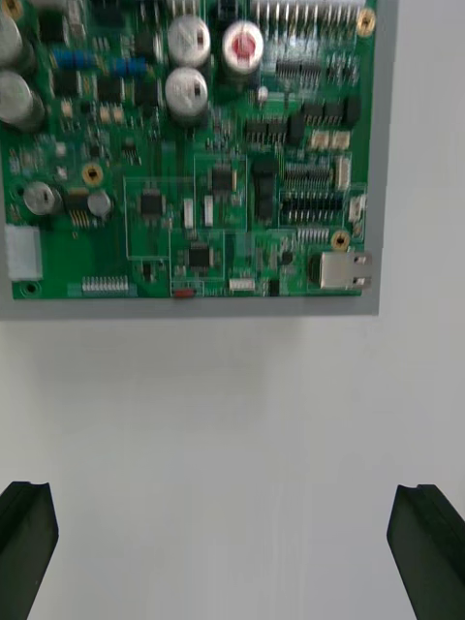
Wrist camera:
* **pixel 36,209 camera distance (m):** 0.17
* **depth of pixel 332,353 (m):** 0.28
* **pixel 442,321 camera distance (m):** 0.28
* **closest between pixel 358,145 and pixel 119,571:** pixel 358,145
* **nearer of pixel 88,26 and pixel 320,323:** pixel 88,26
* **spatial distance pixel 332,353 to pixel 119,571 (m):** 0.25
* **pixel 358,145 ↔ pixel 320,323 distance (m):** 0.12
